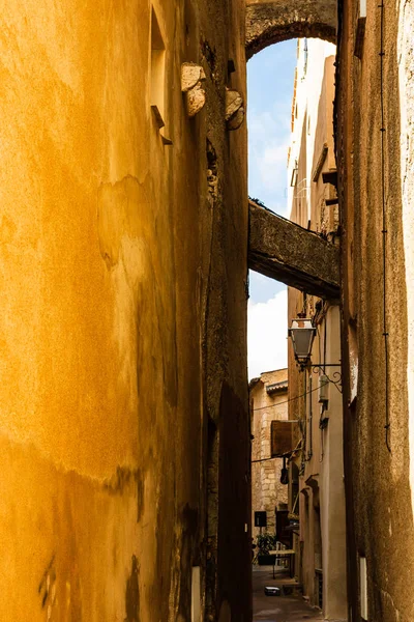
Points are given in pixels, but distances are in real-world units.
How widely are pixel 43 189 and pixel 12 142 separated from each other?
367 mm

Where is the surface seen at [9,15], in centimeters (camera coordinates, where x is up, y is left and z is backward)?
(92, 61, -323)

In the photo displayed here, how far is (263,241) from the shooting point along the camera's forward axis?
14539 mm

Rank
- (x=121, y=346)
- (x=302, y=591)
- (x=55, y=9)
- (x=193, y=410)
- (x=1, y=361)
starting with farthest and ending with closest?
1. (x=302, y=591)
2. (x=193, y=410)
3. (x=121, y=346)
4. (x=55, y=9)
5. (x=1, y=361)

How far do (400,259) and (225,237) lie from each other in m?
6.51

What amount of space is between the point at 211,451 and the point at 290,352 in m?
17.8

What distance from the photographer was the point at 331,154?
54.4 feet

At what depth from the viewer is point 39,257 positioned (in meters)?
3.53

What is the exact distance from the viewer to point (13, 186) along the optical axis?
10.7 feet

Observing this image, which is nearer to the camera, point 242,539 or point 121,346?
point 121,346

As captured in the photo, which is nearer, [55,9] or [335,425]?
[55,9]

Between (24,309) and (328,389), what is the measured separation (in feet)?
39.9

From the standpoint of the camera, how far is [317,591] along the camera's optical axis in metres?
17.5

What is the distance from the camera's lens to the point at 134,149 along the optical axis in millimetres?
5516

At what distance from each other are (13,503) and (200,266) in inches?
231

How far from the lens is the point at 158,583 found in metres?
6.14

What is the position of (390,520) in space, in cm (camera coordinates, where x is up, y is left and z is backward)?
(-112, -98, -557)

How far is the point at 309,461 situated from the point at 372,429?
12389 mm

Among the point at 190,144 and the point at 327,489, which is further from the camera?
the point at 327,489

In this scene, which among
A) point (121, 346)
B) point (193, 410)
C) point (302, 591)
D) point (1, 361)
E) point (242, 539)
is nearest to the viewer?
point (1, 361)

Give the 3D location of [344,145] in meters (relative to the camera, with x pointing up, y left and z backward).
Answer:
(1.76, -1.46, -11.10)

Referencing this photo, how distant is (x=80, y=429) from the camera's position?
407 cm

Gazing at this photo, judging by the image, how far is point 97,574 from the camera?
4.34 metres
